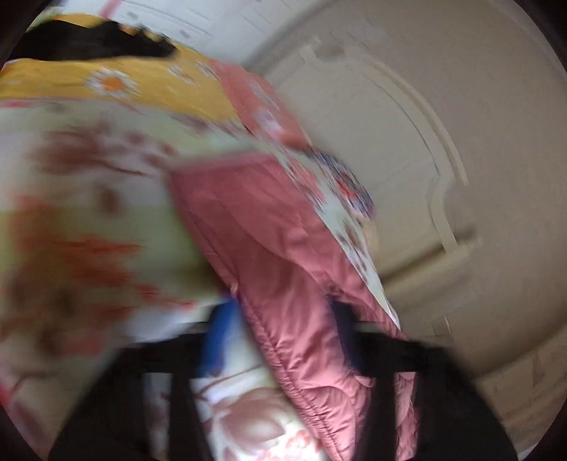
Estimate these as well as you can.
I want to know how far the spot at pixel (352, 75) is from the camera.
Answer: 0.969m.
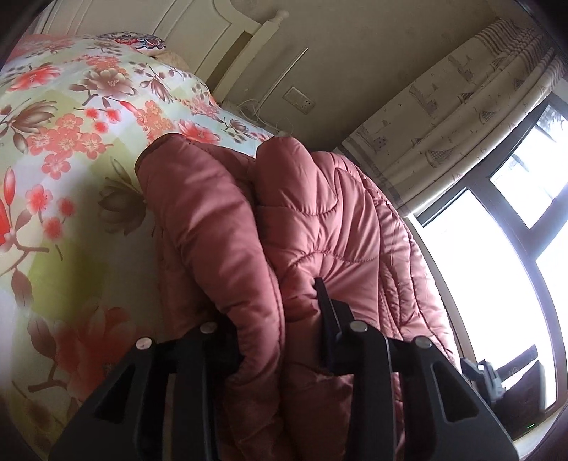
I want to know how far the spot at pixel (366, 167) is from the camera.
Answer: 1.001m.
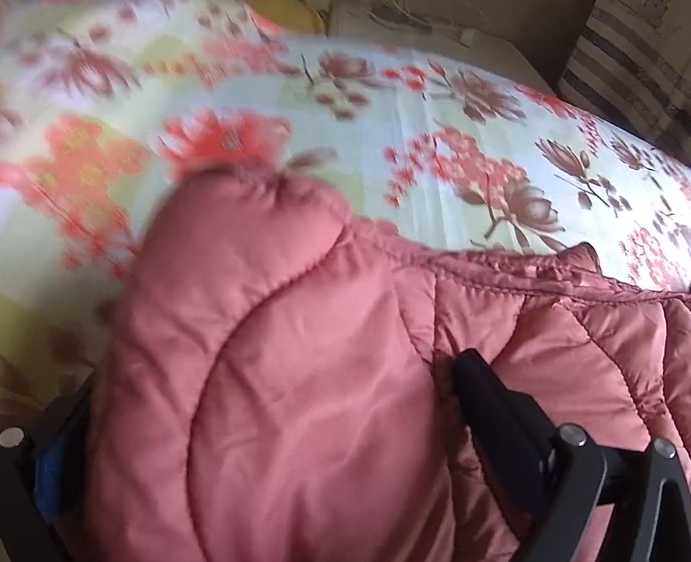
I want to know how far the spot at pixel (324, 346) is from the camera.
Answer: 0.100m.
